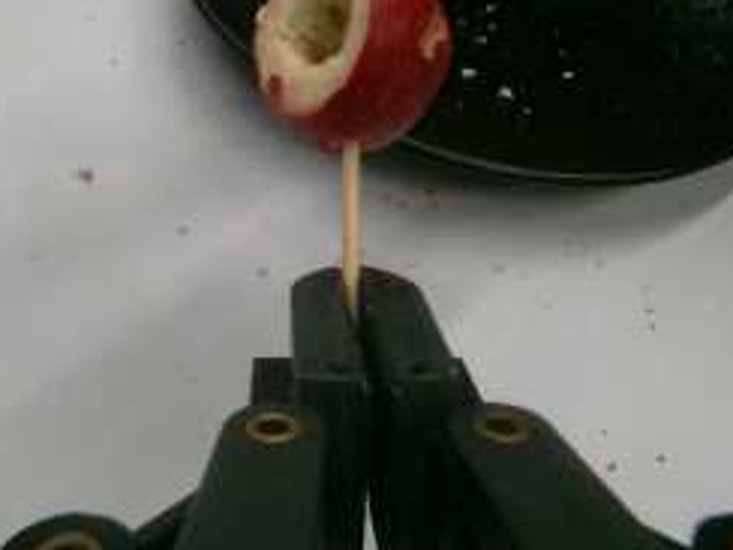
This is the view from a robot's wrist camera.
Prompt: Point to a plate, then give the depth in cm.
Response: (605, 61), 23.0 cm

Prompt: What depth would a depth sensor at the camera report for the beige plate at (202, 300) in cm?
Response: I don't see any beige plate in this image.

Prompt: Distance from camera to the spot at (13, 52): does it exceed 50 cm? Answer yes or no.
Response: No

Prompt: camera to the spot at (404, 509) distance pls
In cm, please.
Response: 7.9 cm

